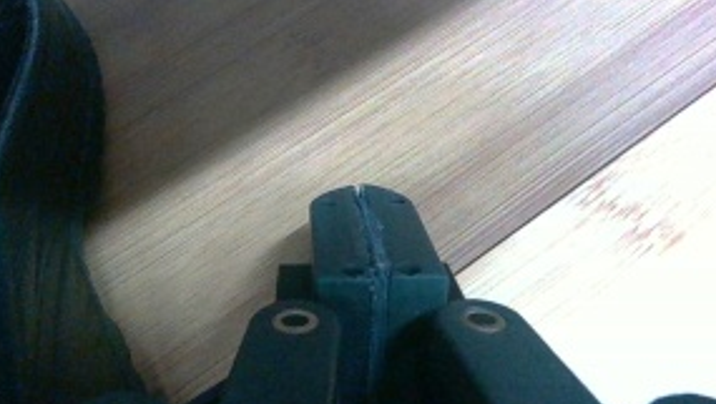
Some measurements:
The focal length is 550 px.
Could you estimate how far the surface at 114,84 is from the camera (cm)? Roughly is fine.
=> about 15 centimeters
Between the surface at 189,79 and the surface at 576,347, which is further from where the shot was taken?
=> the surface at 189,79
Check whether the surface at 383,219 lies at a greater depth than the surface at 282,214. Yes or no?
=> no
Depth comparison between the surface at 305,3 and the surface at 295,217: which is farther?
=> the surface at 305,3
